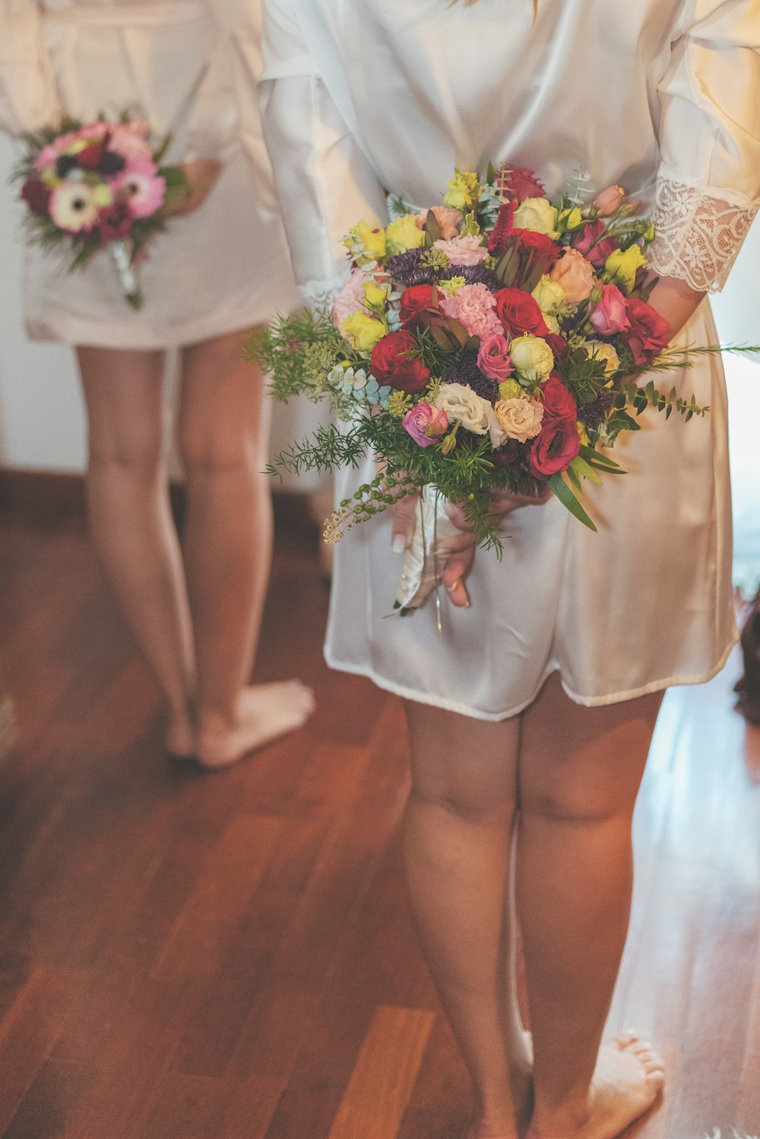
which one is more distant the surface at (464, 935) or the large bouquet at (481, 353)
surface at (464, 935)
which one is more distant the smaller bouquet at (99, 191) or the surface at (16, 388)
surface at (16, 388)
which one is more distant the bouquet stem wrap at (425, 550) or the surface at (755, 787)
surface at (755, 787)
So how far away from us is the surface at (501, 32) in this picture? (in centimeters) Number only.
161.6
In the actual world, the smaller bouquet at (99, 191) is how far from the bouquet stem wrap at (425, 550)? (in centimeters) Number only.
79.2
